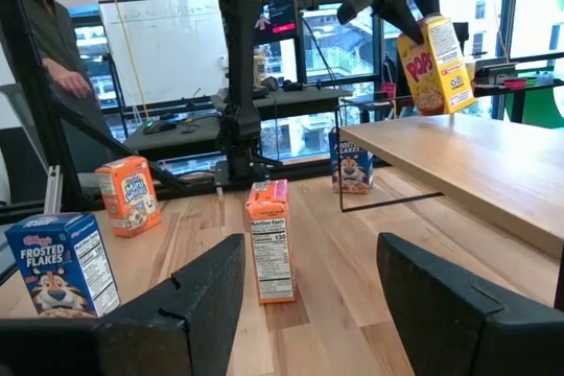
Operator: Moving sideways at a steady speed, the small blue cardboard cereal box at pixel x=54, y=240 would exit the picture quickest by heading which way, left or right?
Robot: left
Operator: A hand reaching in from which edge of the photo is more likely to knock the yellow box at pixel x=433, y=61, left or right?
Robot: right
